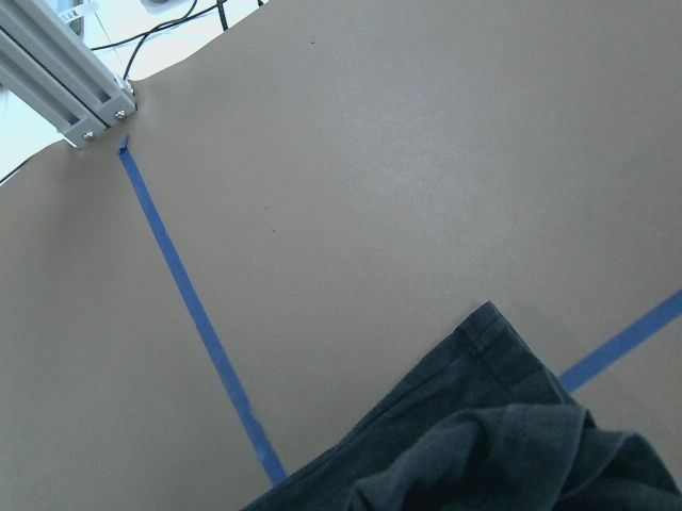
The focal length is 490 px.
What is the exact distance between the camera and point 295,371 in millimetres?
302

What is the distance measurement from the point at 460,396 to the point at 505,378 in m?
0.026

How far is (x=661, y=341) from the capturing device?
254 millimetres

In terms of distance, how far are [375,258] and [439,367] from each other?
82 millimetres

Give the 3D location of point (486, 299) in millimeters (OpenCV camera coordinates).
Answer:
(84, 27, 288)

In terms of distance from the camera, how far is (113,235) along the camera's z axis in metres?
0.389

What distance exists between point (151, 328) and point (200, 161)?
13.8cm

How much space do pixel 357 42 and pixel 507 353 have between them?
276 mm

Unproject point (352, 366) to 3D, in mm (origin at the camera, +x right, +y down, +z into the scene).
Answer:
(6, 67, 293)

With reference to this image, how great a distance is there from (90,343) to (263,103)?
0.742 feet

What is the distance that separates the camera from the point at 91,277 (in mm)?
378

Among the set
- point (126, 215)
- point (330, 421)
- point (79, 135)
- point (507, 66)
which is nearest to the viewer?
point (330, 421)

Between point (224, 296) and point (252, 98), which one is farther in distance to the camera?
point (252, 98)

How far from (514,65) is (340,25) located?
152 millimetres

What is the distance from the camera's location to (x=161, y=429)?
31.0 centimetres

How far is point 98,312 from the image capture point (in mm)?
363

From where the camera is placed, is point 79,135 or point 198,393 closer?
point 198,393

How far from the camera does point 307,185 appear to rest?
357 mm

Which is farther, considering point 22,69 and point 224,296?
point 22,69

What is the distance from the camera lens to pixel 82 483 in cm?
31.0

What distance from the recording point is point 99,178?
1.377 feet

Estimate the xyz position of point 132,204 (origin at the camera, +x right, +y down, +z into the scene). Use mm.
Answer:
(-169, -40, 398)

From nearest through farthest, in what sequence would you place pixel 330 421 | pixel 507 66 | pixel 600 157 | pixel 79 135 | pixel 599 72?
pixel 330 421
pixel 600 157
pixel 599 72
pixel 507 66
pixel 79 135
